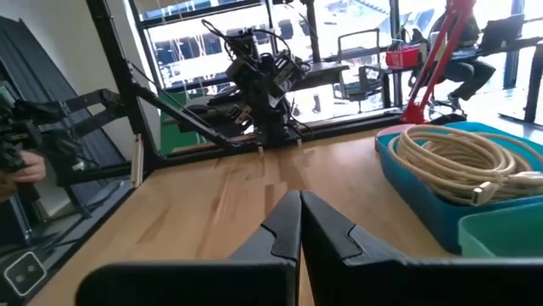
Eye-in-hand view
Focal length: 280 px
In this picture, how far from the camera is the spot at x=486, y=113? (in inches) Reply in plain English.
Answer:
The camera is separated from the spot at x=486, y=113 by 120.0 inches.
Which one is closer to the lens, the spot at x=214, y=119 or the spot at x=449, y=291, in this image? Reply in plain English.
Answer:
In the comparison between the spot at x=214, y=119 and the spot at x=449, y=291, the closer to the camera is the spot at x=449, y=291.
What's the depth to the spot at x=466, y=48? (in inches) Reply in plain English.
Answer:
The distance between the lens and the spot at x=466, y=48 is 93.7 inches.
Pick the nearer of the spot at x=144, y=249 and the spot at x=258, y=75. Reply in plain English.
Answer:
For the spot at x=144, y=249 versus the spot at x=258, y=75, closer to the camera is the spot at x=144, y=249.
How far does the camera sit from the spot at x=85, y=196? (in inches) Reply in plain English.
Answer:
The spot at x=85, y=196 lies at roughly 106.3 inches from the camera.
